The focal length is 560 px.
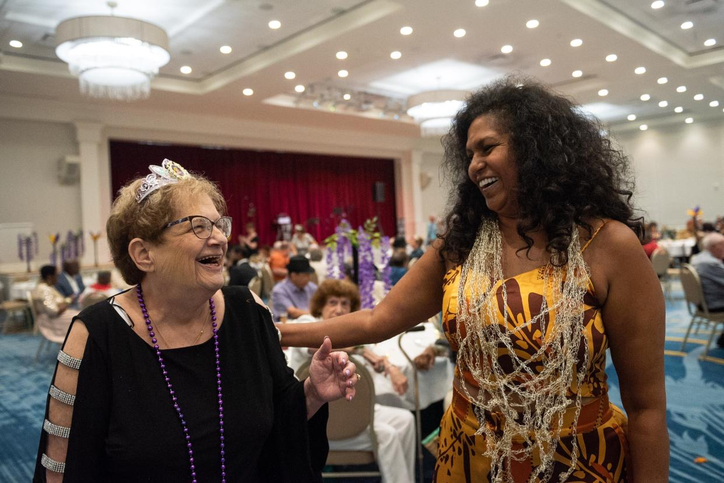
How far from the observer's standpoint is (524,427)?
140 centimetres

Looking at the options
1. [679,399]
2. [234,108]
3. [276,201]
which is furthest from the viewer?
[276,201]

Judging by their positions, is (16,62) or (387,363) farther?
(16,62)

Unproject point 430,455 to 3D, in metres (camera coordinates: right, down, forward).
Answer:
(0.45, 1.42, 3.72)

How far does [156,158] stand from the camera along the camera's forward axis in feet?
45.6

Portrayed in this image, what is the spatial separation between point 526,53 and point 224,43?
4979 mm

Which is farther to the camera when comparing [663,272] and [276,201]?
[276,201]

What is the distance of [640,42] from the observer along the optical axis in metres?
8.98

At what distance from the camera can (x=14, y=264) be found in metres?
10.9

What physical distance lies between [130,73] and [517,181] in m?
6.84

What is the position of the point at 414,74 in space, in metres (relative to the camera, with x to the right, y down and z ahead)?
(1.04, -3.31, 11.12)

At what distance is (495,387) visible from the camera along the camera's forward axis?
143cm

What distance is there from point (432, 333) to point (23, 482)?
9.24 feet

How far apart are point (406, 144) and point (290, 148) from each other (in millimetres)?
4058

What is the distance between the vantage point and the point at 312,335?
1.69 metres

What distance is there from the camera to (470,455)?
1.49 meters

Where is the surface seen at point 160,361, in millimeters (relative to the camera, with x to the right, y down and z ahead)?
(-492, 293, 1364)

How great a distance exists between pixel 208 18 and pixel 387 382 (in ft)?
20.7

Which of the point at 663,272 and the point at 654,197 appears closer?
the point at 663,272

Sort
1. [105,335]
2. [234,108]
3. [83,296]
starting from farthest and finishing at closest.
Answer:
[234,108] → [83,296] → [105,335]

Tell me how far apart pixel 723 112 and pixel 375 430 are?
1710cm

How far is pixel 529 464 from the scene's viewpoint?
1417mm

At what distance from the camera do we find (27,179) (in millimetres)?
11477
